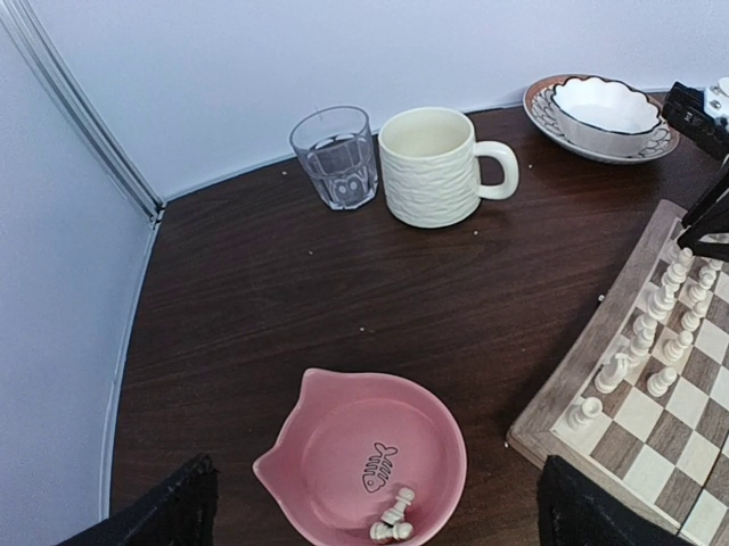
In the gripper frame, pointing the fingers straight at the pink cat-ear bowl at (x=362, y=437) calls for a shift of 0.5 inches to the left and 4.9 inches down.
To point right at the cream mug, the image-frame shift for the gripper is up.
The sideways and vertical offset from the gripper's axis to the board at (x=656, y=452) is 7.4 inches to the right and 3.8 inches down.
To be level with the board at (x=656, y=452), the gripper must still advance 2.7 inches.
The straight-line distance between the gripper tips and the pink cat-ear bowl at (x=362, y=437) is 7.1 inches.
